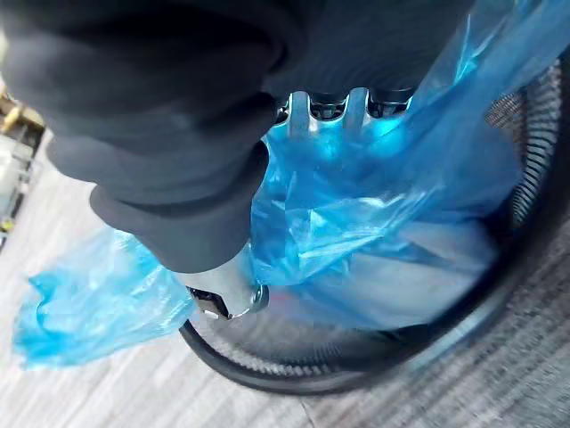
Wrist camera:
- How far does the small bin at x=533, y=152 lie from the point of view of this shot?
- The camera sees the small bin at x=533, y=152 at a depth of 133 millimetres.
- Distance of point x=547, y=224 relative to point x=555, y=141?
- The distance of point x=555, y=141 from point x=547, y=224 is about 42 millimetres.
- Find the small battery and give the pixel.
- I can't see the small battery here.
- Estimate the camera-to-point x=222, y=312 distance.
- The distance between the lens and point x=222, y=312 is 118 millimetres.
